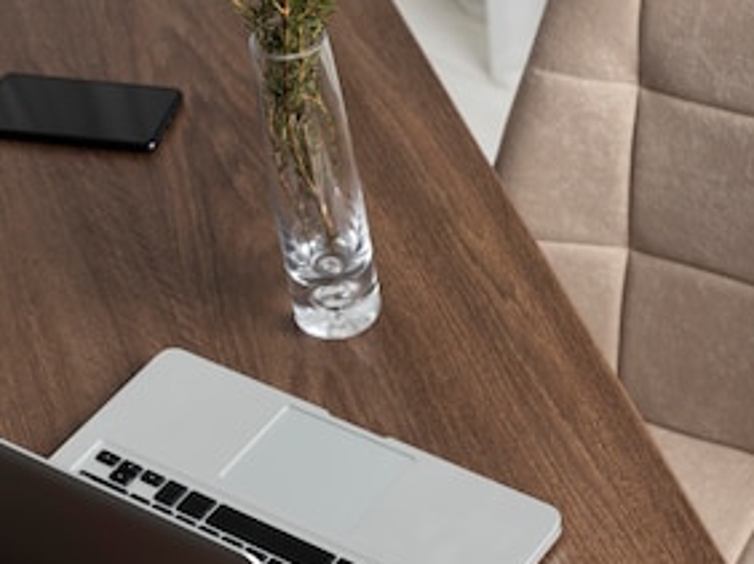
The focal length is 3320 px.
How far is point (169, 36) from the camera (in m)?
2.54
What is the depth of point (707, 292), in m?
2.52
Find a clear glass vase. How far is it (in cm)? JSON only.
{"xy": [316, 191], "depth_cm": 218.3}
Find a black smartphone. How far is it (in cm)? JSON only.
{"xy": [78, 110], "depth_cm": 245.8}
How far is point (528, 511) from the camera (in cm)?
205.5
